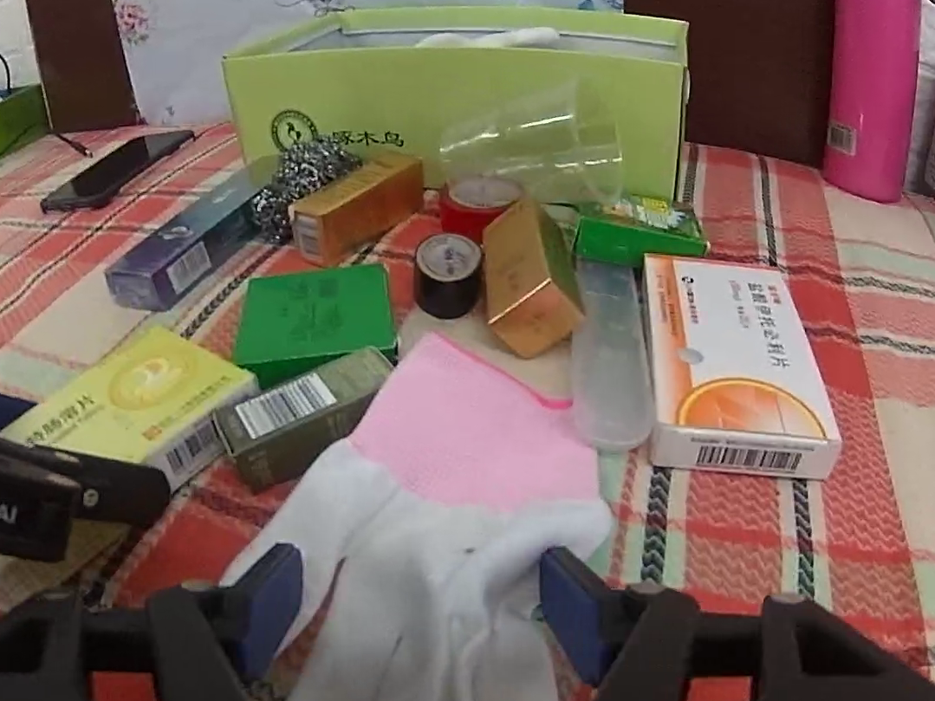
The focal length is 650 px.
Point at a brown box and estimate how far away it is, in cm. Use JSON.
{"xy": [529, 271], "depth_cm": 24.1}
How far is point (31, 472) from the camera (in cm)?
12.0
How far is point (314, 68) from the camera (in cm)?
33.4
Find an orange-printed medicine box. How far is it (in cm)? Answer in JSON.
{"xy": [742, 400], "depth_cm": 19.6}
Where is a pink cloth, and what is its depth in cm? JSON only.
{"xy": [452, 424], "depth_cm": 20.7}
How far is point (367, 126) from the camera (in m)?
0.351
